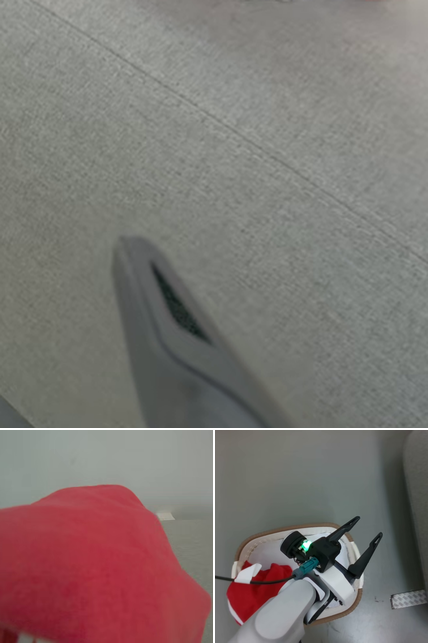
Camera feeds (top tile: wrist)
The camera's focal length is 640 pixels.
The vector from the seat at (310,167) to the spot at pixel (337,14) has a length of 12.8 centimeters.
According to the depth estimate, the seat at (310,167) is 31.6 centimeters from the camera.
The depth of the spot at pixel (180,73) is 31.9 centimeters.
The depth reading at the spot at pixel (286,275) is 31.0 centimeters.
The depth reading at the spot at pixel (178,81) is 31.7 centimeters.
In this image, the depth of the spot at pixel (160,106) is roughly 31.2 centimeters.
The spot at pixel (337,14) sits 40.1 centimeters from the camera.
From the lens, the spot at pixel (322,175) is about 31.7 centimeters away.
